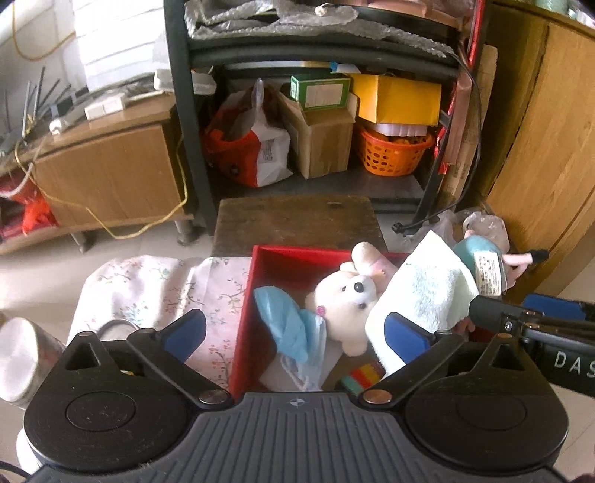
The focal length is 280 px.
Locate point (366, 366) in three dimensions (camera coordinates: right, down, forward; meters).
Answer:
(0.071, 0.120, 0.262)

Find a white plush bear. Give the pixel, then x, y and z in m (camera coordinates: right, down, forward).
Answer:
(344, 301), at (0.047, 0.050, 0.268)

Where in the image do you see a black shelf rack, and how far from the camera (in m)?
(320, 187), 0.701 m

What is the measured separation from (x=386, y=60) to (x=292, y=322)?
18.68 inches

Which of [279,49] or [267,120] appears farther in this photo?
[267,120]

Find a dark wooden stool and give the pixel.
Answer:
[298, 223]

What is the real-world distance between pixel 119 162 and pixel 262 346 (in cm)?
50.5

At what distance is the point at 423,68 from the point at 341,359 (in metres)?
0.52

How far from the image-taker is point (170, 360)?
7.3 cm

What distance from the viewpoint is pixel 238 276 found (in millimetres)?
369

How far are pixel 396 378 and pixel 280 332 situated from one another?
0.658 ft

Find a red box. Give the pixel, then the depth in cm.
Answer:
(294, 260), 32.2 cm

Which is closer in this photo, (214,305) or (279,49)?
(214,305)

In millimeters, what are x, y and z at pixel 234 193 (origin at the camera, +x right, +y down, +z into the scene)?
(-157, -143, 675)

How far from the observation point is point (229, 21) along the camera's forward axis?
32.5 centimetres

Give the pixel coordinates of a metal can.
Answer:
(22, 357)

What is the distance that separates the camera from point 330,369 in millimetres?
272

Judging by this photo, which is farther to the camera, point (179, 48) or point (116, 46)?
point (116, 46)

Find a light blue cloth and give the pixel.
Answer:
[288,321]

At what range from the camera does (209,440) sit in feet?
0.14

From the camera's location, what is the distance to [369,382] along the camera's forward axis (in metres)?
0.25

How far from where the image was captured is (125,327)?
0.20m

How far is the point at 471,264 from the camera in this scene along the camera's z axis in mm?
236
